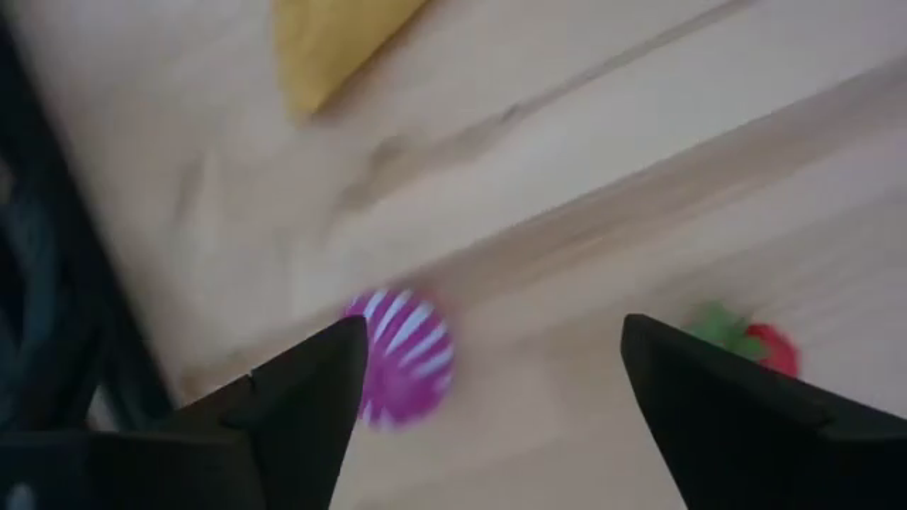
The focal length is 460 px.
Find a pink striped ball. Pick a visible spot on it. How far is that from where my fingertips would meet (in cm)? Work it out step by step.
Where the fingertips would meet: pixel (499, 339), depth: about 11.0 cm
Pink striped ball: pixel (400, 356), depth: about 17.2 cm
Forward = object depth - fingertip depth = 17.2 - 11.0 = 6.2 cm
Right of the fingertips: about -3.1 cm
Down from the fingertips: about 1.7 cm
Distance = sqrt(forward^2 + right^2 + down^2) = sqrt(6.2^2 + (-3.1)^2 + 1.7^2) = 7.1 cm
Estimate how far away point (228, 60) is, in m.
0.216
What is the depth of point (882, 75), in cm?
16.9
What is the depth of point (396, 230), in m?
0.208
